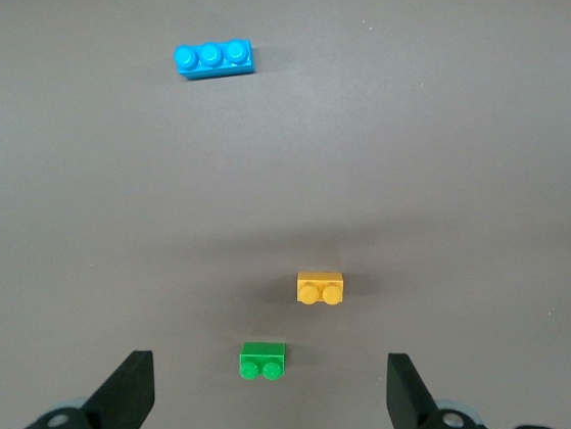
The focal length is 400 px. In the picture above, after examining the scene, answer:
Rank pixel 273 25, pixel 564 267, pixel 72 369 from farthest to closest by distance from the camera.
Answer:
1. pixel 72 369
2. pixel 564 267
3. pixel 273 25

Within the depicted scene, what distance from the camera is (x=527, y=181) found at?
0.54m

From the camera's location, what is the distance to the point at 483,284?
0.57m

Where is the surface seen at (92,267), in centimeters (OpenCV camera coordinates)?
(-28.3, 7.7, 58.8)

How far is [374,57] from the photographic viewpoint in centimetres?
51.8

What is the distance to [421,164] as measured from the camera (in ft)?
1.77

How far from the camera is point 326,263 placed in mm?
572

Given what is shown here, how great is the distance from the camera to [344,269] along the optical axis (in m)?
0.57

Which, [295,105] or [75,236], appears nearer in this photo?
[295,105]

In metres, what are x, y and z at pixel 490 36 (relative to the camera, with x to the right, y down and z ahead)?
(0.270, -0.234, 0.507)

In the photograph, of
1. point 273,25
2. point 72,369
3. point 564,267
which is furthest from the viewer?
point 72,369

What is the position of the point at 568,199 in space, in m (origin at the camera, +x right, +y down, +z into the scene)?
(0.397, -0.021, 0.539)

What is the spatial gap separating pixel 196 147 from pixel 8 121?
0.26m

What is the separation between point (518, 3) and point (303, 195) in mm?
375

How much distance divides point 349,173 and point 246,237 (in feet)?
0.56

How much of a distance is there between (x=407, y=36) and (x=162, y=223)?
420 mm

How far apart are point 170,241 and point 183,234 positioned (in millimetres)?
23

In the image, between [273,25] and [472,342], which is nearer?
[273,25]

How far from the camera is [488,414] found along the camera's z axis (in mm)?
603

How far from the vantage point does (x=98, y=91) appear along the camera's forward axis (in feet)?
1.78

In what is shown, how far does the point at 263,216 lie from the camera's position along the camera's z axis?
0.56 metres

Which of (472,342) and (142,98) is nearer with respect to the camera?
(142,98)

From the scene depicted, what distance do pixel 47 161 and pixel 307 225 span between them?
1.239 feet
